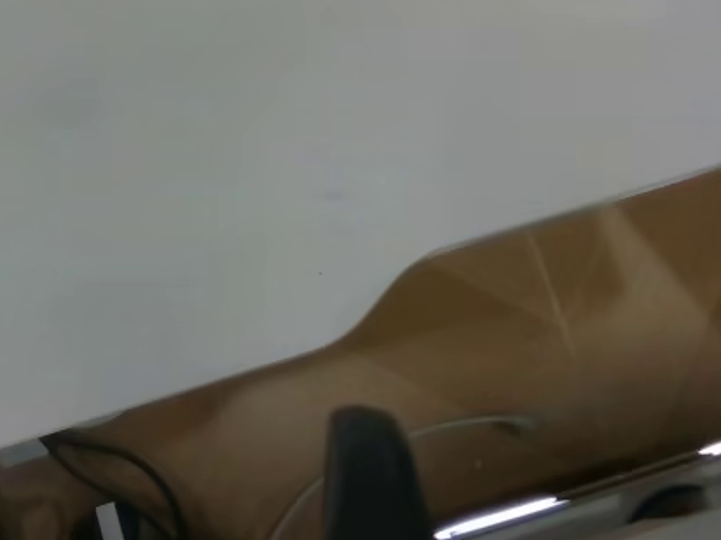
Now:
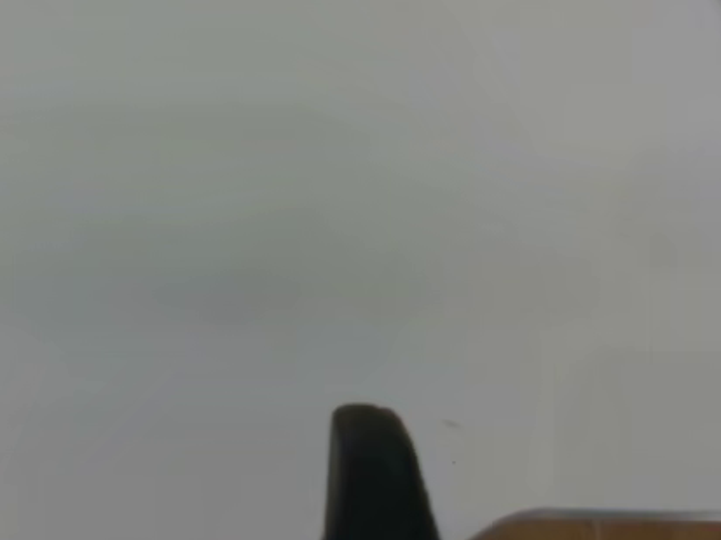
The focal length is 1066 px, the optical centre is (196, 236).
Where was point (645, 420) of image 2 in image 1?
[522, 127]
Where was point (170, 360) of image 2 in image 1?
[39, 217]
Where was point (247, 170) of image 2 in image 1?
out of view
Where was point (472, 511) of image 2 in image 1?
[377, 272]
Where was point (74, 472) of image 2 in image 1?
out of view
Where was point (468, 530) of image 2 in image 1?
[378, 292]
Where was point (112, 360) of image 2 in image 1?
out of view
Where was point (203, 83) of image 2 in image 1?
out of view
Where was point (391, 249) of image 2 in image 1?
[232, 23]
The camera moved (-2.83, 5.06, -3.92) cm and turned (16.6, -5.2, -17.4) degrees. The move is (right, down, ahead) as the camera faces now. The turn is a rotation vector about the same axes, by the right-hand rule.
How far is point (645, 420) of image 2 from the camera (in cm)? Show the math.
Same point in image 1: (522, 127)
Lens distortion: small
Corrected for the turn = (522, 127) rotated by (-16.6, 5.2, 17.4) degrees = (611, 561)
Shift in y = 561 − 420 = 141 px
Pixels from centre = 561 − 236 = 325 px
Depth = (focal length × move down − pixels from centre × move ahead) ÷ shift = (1066 × 5.06 − 325 × (-3.92)) ÷ 141 = (5393.96 − (-1274)) ÷ 141 = 6667.96 ÷ 141 = 47.3 cm
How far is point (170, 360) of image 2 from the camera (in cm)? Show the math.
Same point in image 1: (39, 217)
Lens distortion: small
Corrected for the turn = (39, 217) rotated by (-16.6, 5.2, 17.4) degrees = (98, 494)
Shift in y = 494 − 360 = 134 px
Pixels from centre = 494 − 236 = 258 px
Depth = (focal length × move down − pixels from centre × move ahead) ÷ shift = (1066 × 5.06 − 258 × (-3.92)) ÷ 134 = (5393.96 − (-1011.36)) ÷ 134 = 6405.32 ÷ 134 = 47.8 cm
